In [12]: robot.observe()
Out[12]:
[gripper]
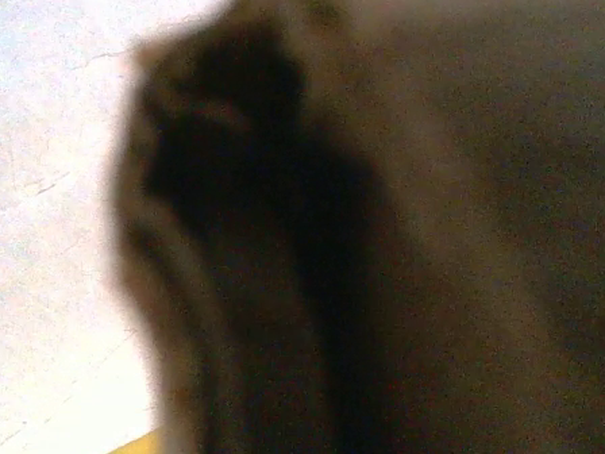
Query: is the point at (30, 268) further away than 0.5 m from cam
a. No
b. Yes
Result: a.
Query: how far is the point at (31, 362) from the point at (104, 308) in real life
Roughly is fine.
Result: 0.04 m
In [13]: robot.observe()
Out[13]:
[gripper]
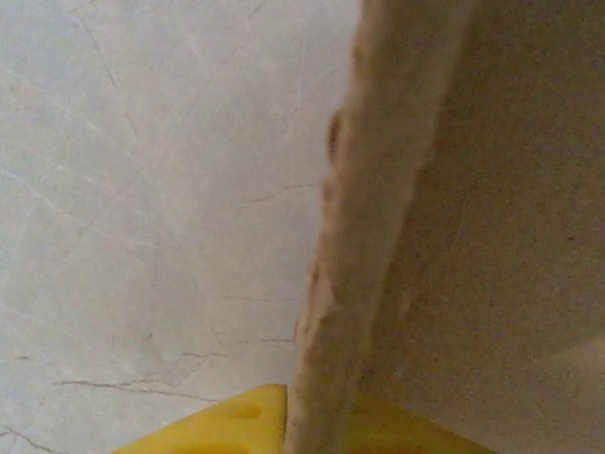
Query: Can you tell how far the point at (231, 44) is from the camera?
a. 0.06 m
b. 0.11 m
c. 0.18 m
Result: b.
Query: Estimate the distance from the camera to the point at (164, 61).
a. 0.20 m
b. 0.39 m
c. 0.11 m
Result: c.
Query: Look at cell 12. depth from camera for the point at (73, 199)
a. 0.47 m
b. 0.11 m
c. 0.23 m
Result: c.
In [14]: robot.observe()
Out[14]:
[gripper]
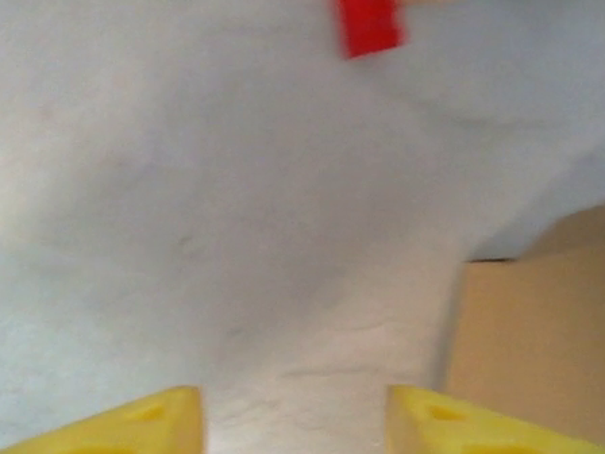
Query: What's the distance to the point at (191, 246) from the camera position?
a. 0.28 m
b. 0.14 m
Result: a.
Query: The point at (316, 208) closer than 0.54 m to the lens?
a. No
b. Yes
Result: b.
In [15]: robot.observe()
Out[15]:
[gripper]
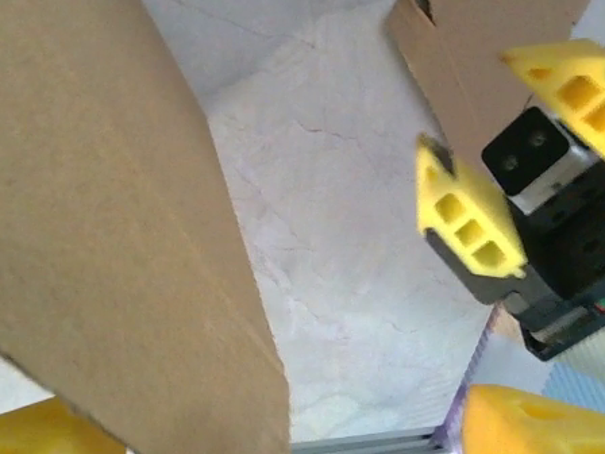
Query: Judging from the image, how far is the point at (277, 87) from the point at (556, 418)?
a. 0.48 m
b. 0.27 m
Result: b.
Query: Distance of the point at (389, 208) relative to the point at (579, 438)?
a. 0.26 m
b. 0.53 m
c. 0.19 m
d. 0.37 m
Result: d.
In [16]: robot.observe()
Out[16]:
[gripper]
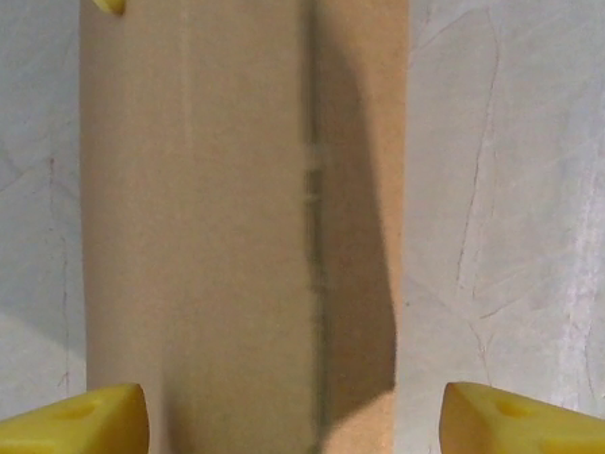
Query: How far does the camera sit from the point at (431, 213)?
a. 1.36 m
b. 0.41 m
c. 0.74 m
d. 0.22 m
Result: d.
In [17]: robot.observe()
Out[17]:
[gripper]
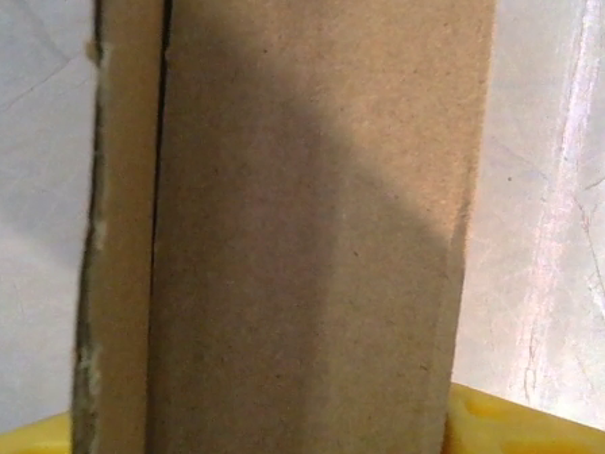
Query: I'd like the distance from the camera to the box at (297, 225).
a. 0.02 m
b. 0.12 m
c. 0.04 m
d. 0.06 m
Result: d.
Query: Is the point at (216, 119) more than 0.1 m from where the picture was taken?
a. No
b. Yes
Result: a.
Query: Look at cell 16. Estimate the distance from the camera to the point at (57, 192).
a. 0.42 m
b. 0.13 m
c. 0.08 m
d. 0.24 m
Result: d.
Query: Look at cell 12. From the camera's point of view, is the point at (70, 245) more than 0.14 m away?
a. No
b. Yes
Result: b.
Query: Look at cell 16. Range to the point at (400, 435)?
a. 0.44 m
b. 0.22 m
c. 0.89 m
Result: b.
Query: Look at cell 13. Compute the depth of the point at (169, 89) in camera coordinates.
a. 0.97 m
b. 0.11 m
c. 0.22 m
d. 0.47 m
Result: b.
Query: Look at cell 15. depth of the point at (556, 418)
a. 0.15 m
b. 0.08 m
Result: b.
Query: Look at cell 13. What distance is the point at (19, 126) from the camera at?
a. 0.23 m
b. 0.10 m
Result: b.
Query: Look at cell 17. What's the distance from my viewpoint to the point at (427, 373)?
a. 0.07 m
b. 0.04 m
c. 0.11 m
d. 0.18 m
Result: a.
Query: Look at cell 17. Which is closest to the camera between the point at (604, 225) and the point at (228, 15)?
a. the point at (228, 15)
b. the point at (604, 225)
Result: a.
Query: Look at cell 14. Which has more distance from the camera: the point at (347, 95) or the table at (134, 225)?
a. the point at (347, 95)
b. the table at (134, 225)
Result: a.
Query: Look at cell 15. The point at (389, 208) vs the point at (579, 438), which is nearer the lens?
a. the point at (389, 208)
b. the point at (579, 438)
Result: b.
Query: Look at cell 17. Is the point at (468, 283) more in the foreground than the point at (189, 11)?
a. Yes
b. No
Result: b.
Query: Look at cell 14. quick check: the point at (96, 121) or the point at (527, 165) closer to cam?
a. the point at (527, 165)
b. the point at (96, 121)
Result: b.
